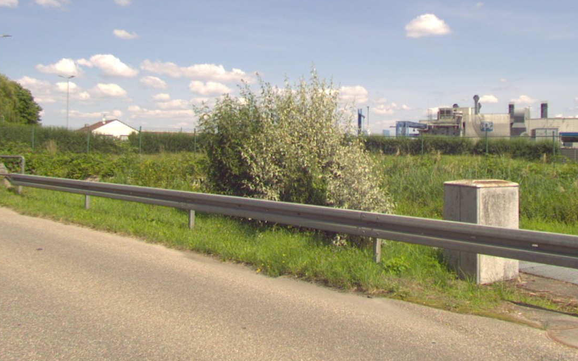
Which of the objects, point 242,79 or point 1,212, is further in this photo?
point 1,212

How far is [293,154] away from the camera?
28.1 ft

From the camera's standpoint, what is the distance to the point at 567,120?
77.1 m

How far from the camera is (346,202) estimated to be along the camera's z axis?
7.60 m

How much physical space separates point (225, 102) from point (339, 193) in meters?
3.28

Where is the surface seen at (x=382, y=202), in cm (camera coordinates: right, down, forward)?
(133, 30, 746)

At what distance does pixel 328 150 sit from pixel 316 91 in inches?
48.5

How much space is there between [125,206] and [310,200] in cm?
517

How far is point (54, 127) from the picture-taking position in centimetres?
3731

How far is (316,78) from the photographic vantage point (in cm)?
931

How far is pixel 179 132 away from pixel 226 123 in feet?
117

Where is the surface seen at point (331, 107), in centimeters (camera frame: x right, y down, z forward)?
(71, -118, 866)

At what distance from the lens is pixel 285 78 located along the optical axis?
30.3 feet

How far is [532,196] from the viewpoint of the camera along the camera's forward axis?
18.2 meters

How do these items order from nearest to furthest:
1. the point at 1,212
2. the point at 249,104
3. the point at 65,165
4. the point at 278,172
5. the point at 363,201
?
the point at 363,201, the point at 278,172, the point at 249,104, the point at 1,212, the point at 65,165

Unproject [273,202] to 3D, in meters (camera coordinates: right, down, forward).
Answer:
(-0.22, 0.31, 7.84)

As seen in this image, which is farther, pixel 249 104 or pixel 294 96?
pixel 249 104

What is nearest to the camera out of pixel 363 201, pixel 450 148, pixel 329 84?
pixel 363 201

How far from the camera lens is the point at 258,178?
9.63 meters

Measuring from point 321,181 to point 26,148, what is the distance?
25000 millimetres

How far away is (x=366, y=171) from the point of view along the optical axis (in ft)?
25.6

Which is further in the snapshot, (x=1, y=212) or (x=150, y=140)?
(x=150, y=140)

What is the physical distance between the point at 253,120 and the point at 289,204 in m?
2.98
